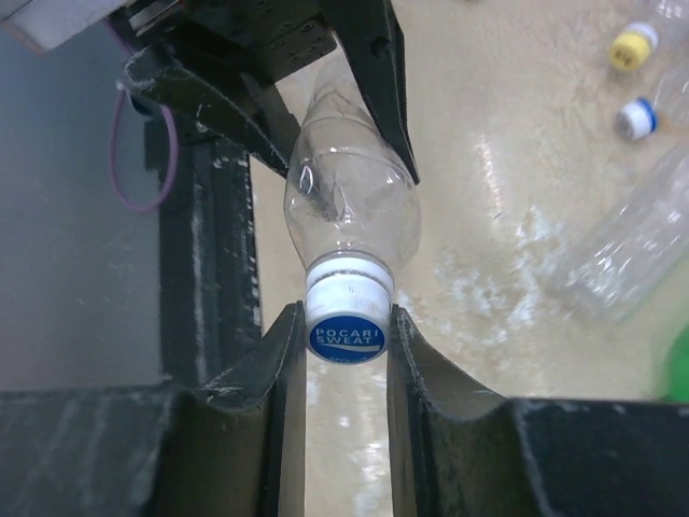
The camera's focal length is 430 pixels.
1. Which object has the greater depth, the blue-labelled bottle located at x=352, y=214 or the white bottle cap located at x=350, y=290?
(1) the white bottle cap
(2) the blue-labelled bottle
2
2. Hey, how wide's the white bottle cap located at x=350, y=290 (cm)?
2.7 centimeters
